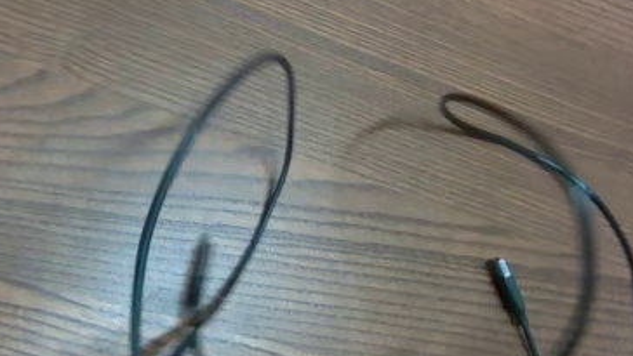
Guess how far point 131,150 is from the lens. 32.4 cm.
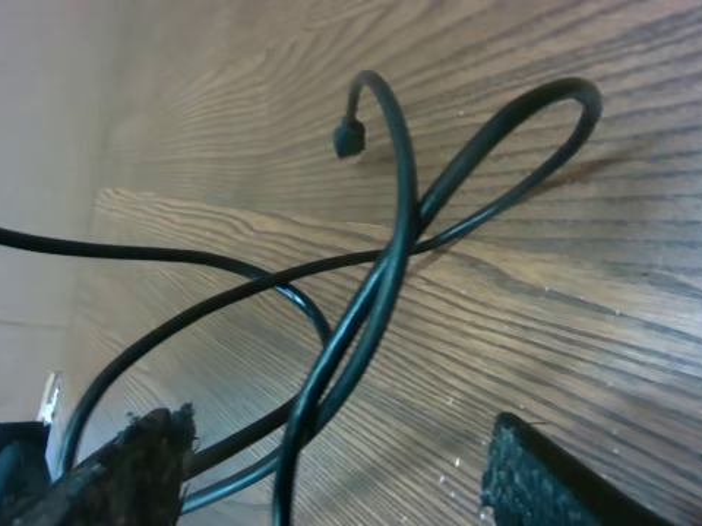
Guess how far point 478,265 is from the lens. 18.9 cm.
